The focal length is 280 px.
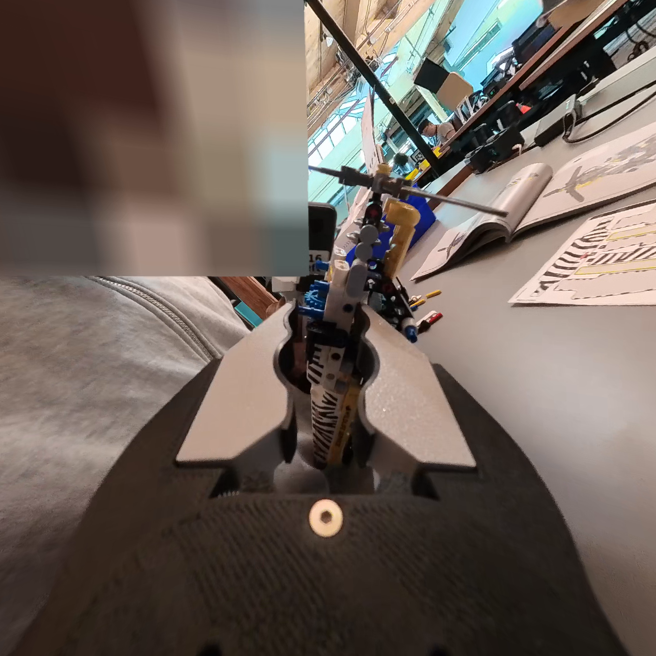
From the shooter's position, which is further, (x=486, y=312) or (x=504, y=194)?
(x=504, y=194)

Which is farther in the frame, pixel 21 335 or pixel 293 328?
pixel 21 335

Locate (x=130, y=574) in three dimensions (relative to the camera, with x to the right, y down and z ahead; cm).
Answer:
(-3.1, 3.9, 4.3)

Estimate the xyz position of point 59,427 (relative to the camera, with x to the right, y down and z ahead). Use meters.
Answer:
(-0.128, 0.047, 0.131)

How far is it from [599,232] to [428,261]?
0.832 feet

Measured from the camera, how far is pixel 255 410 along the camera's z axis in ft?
0.245

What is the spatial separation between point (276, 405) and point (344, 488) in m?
0.167

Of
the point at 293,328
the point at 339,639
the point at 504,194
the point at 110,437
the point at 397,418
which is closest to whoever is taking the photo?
the point at 339,639

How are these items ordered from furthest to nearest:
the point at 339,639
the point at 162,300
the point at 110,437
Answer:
the point at 162,300 → the point at 110,437 → the point at 339,639

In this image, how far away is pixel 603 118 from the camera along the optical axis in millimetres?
375

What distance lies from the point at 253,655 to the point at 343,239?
66.3cm

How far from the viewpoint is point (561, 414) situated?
134 millimetres

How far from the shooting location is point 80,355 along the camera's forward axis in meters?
0.159

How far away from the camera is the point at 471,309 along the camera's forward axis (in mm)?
267

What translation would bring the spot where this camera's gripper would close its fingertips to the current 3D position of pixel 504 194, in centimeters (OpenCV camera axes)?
(21.6, -15.0, 18.6)

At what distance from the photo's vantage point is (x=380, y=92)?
57.73 inches

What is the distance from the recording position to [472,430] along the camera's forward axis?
0.229ft

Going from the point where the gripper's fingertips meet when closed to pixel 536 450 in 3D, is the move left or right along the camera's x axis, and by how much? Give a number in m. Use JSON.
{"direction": "right", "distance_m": 0.100}

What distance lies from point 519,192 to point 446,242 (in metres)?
0.137

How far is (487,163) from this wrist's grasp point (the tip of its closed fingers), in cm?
77.5

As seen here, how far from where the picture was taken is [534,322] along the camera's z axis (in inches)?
7.58

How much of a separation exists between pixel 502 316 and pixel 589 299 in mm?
58

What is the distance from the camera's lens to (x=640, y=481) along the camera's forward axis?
98mm

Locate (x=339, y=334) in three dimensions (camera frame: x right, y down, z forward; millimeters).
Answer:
(6, 3, 138)

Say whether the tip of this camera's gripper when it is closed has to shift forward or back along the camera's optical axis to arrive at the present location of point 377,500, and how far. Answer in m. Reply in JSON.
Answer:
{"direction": "back", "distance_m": 0.100}

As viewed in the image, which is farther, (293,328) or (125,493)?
(293,328)

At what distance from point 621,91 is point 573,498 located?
609 millimetres
